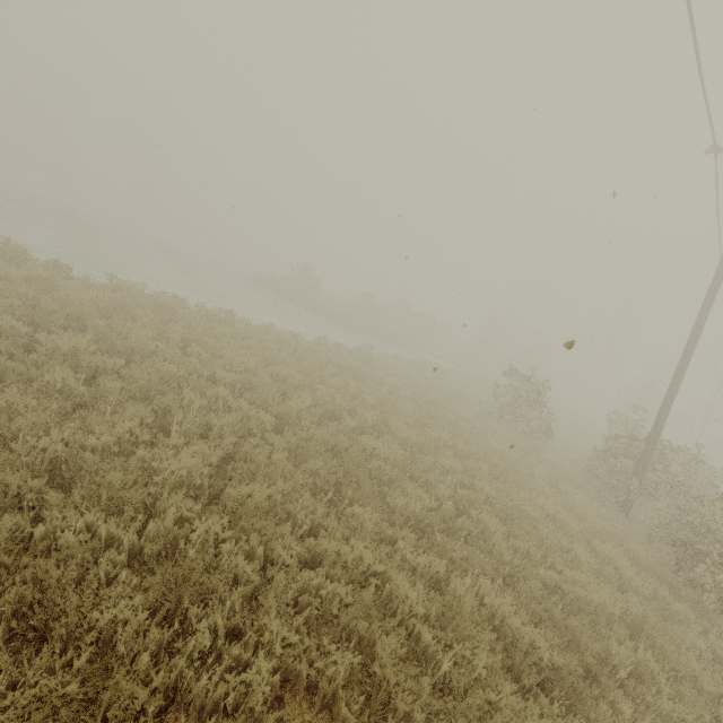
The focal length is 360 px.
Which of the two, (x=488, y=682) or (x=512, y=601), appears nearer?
(x=488, y=682)

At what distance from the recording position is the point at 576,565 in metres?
7.16

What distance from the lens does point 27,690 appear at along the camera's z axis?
93.4 inches

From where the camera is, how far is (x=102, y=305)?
9.66 meters

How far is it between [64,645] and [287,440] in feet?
14.8

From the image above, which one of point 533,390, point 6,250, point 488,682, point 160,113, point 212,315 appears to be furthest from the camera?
point 160,113

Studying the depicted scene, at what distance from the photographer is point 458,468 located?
891cm

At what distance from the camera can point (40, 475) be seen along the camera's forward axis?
4.39m

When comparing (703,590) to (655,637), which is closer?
(655,637)

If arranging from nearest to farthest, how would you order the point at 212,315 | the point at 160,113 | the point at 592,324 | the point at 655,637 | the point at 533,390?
1. the point at 655,637
2. the point at 212,315
3. the point at 533,390
4. the point at 160,113
5. the point at 592,324

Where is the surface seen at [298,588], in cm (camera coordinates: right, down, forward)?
(-75, 270, 431)

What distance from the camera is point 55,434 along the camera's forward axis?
4.43m

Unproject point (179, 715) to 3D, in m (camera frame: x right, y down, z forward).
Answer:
(-1.52, 2.95, 3.01)

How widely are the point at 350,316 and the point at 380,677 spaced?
26488 millimetres

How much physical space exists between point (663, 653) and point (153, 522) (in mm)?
7513

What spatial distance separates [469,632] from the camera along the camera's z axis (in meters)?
4.43

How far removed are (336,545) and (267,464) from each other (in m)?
1.75

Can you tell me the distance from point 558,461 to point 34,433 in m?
14.3

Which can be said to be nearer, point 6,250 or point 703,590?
point 703,590

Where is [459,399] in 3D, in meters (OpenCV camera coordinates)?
(4.46, 1.73, 16.50)

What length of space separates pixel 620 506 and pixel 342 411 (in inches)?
385

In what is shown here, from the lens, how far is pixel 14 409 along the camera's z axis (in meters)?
4.93

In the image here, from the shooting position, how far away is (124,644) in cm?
307
